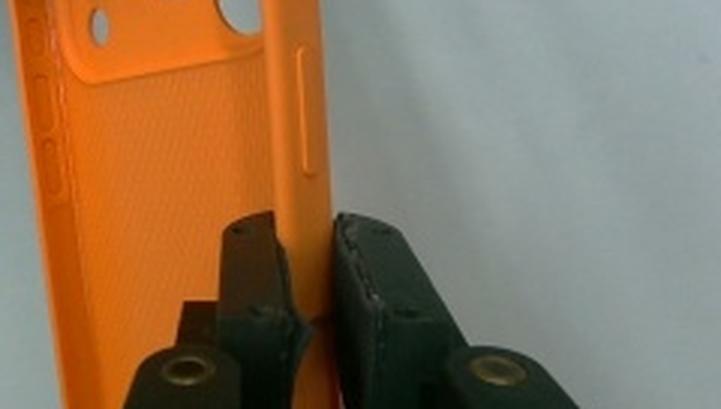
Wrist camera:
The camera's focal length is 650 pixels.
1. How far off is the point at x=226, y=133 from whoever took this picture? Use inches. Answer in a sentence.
Relative to the camera, the point at x=226, y=133 sits at a depth of 4.8 in.
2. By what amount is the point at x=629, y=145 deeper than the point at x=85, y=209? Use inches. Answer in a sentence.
From the camera, the point at x=629, y=145 is more distant than the point at x=85, y=209 by 2.4 in.
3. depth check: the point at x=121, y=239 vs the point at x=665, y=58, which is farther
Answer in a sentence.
Of the point at x=121, y=239 and the point at x=665, y=58, the more distant from the viewpoint is the point at x=665, y=58.
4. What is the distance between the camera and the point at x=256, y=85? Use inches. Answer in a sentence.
Seen from the camera, the point at x=256, y=85 lies at a depth of 4.7 in.
